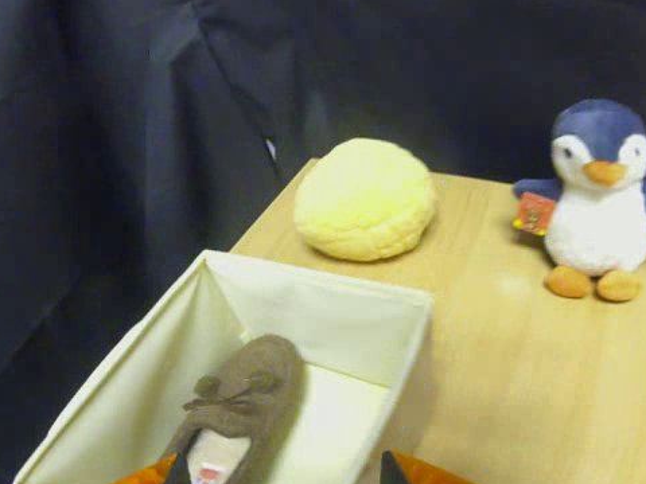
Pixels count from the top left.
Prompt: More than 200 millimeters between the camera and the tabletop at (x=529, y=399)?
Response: yep

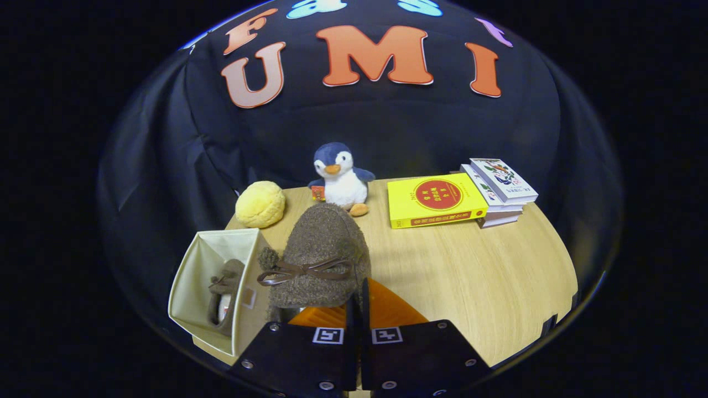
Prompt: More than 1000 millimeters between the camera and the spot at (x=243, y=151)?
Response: nope

